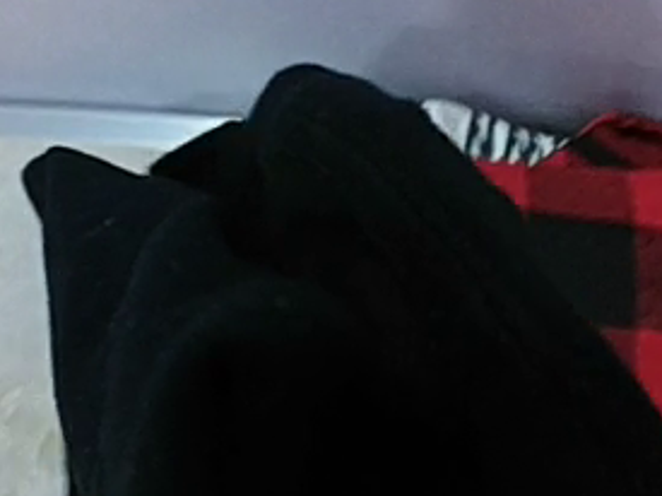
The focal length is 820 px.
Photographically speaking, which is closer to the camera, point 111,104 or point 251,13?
point 251,13

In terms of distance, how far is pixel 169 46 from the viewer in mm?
335

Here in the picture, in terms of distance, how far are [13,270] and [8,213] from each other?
2.9 cm

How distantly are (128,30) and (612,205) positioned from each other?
203mm

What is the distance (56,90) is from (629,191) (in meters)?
0.258

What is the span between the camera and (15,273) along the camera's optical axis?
34.6cm

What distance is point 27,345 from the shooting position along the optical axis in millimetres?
333

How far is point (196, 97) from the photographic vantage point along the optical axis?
37.0 centimetres

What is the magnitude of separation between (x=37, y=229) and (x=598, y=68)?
0.251m

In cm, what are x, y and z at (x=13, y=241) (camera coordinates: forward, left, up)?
(35.1, 14.2, 0.4)

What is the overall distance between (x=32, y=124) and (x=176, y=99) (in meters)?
0.073

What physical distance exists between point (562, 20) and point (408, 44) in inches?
2.45

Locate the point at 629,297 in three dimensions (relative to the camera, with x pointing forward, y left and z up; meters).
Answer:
(0.262, -0.099, -0.016)

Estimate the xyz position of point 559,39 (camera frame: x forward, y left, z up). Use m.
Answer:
(0.306, -0.088, 0.082)

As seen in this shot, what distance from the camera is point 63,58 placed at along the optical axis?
34.7 centimetres

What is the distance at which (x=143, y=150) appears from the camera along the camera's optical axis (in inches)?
14.62

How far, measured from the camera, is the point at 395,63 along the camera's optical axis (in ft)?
1.094

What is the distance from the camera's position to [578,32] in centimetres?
30.1

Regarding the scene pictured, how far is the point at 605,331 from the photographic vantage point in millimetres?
258
